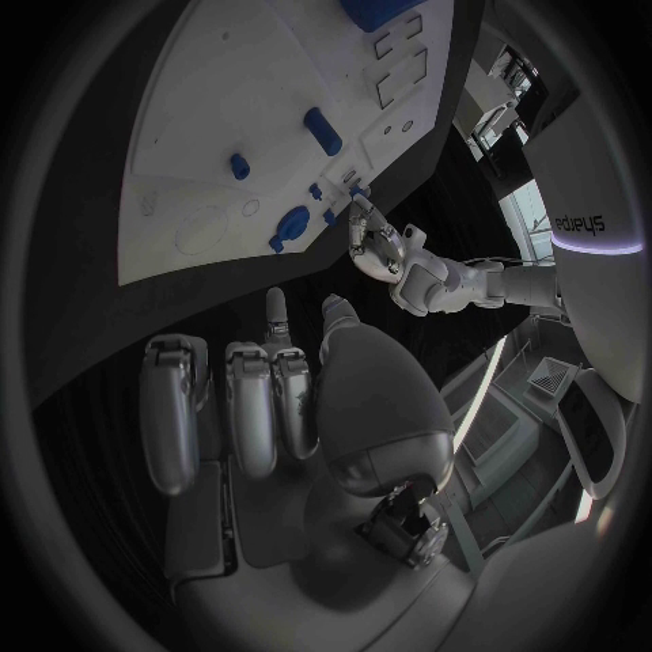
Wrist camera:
I need to know which of the surface at x=169, y=247 and the surface at x=188, y=290 is farther from the camera. The surface at x=188, y=290.
what's the real distance the surface at x=169, y=247 to the surface at x=277, y=159 131 mm.
what depth is the surface at x=345, y=125 at 162 mm.
From where the camera is, is the surface at x=277, y=159 the more distant one compared to the surface at x=450, y=391? Yes or no? No.
Which is the far one, the surface at x=325, y=243 or the surface at x=213, y=192? The surface at x=325, y=243.
